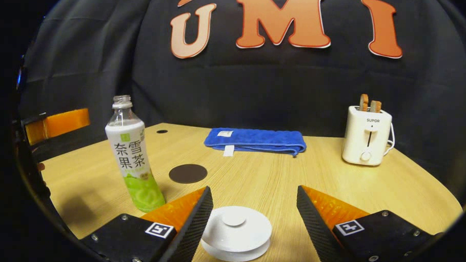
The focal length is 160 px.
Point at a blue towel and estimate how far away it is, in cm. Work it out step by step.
Position in the image: (251, 140)
Edge pixels: (205, 139), (305, 144)
Apparent size = sqrt((305 - 205)^2 + (144 - 139)^2) = 100 px
Physical size ≈ 37.2 cm
Depth = focal length * physical size / apparent size = 160 * 37.2 / 100 = 59.5 cm
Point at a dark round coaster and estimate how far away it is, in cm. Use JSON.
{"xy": [189, 173], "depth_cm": 38.1}
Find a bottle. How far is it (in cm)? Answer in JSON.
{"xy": [125, 127], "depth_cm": 17.1}
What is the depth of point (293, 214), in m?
0.239
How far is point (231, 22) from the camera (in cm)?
65.1
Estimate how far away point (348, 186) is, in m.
0.300
